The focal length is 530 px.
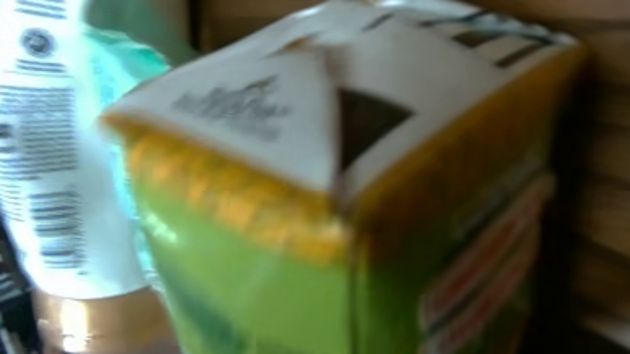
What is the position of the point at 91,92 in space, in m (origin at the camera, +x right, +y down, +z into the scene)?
(-0.063, -0.024, 0.159)

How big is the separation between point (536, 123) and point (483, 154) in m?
0.012

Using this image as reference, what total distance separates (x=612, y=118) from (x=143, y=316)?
0.171m

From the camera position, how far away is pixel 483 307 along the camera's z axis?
6.4 cm

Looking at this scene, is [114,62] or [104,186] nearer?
[114,62]

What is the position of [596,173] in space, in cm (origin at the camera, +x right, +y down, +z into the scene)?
(4.2, 0.0, 7.4)

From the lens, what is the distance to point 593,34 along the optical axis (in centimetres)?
6.9

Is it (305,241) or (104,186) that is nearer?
(305,241)

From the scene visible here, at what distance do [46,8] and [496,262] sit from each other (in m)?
0.132

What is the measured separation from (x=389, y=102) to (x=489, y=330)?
3.3cm

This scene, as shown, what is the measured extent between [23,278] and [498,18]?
0.484 m

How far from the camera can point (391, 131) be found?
0.179ft

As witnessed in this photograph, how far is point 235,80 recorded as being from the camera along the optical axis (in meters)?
0.065

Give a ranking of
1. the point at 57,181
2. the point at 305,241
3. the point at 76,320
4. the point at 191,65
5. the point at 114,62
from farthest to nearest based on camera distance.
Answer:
the point at 76,320 → the point at 57,181 → the point at 114,62 → the point at 191,65 → the point at 305,241

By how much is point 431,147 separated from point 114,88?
3.86 inches

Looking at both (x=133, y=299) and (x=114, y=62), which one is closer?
(x=114, y=62)

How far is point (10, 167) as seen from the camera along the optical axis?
0.540 ft

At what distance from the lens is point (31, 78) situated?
6.06 inches

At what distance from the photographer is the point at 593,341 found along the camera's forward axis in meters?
0.082

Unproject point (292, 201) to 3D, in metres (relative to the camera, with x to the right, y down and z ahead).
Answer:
(-0.002, 0.002, 0.050)

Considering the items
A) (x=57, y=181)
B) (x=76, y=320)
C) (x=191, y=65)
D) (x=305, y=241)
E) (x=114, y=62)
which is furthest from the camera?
(x=76, y=320)

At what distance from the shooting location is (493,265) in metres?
0.064

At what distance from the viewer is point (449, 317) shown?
5.9 cm
